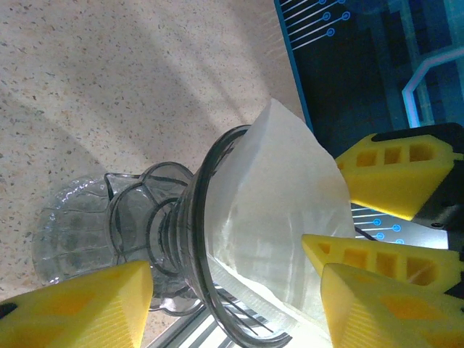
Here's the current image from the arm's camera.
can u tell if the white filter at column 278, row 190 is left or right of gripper The answer is right.
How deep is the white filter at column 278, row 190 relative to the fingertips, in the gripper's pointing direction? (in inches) That'd be 1.6 inches.
